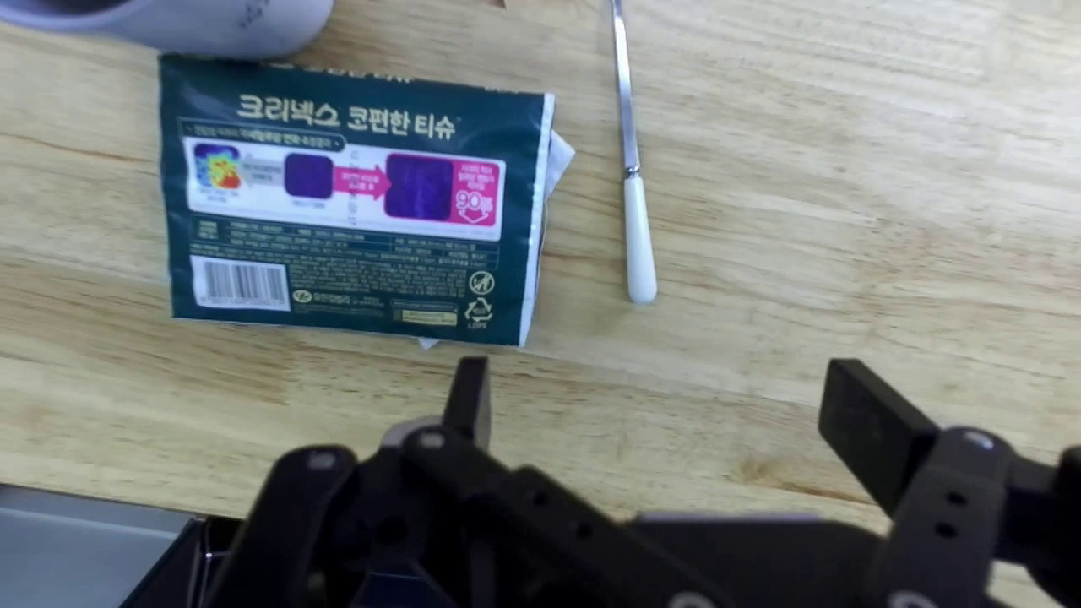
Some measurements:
How wide is the flat dark green tissue packet at (355, 283), so I know how far to open the claw? Answer in cm.
10.9 cm
Of the two, the cup at (229, 26) and the flat dark green tissue packet at (355, 283), which one is farther back?
The flat dark green tissue packet
What's the distance between the cup at (229, 26) and the flat dark green tissue packet at (355, 283)? Answer in cm.
10.8 cm
